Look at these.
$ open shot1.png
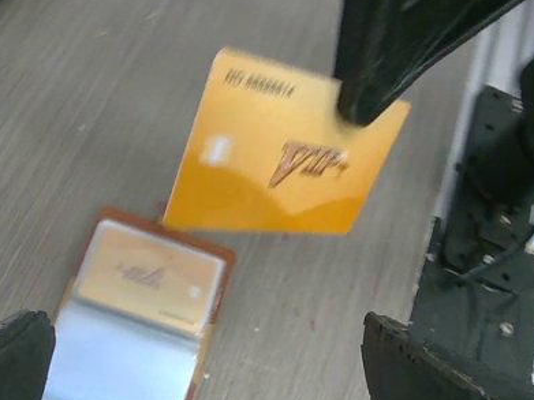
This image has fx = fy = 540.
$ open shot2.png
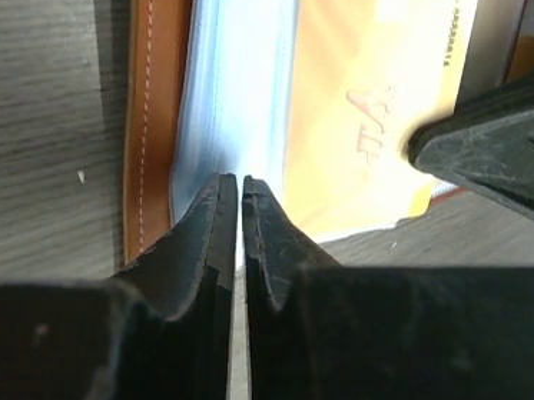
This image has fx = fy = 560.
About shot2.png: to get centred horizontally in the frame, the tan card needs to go left.
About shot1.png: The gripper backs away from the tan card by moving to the right.
